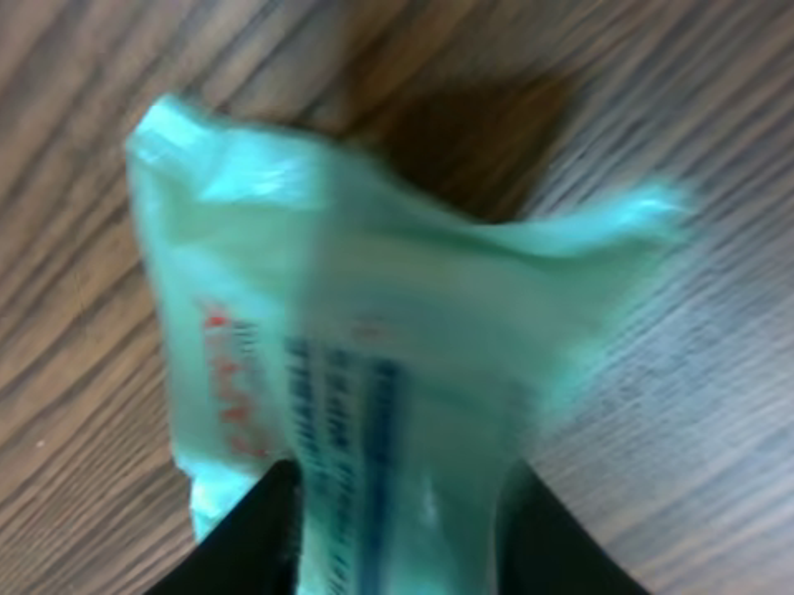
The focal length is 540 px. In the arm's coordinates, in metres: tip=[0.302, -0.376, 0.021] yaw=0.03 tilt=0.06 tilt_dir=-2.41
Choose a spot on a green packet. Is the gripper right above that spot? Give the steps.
Green packet: pixel (318, 263)
Spot straight below the gripper: (394, 391)
Offset right in the picture ≈ -0.013 m
Offset up in the picture ≈ 0.035 m
Picture right, in the arm's axes = (cos(yaw), sin(yaw)) = (cos(0.03), sin(0.03)) = (1.000, 0.030)
Picture up, in the arm's axes = (-sin(yaw), cos(yaw)) = (-0.030, 1.000)
Move = offset right × picture right + offset up × picture up = -0.013 × (1.000, 0.030) + 0.035 × (-0.030, 1.000) = (-0.014, 0.035) m
Target = tip + move = (0.302, -0.376) + (-0.014, 0.035) = (0.288, -0.341) m
Length of the move = √((-0.014)² + 0.035²) = 0.038 m
Lined up (within 0.02 m)? 0.038 ≥ 0.02, so no
